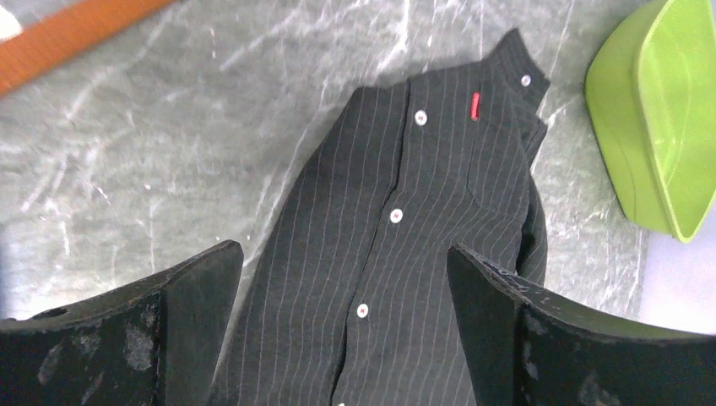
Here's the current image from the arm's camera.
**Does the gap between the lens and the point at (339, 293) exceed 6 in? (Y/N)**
Y

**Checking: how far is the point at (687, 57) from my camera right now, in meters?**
0.611

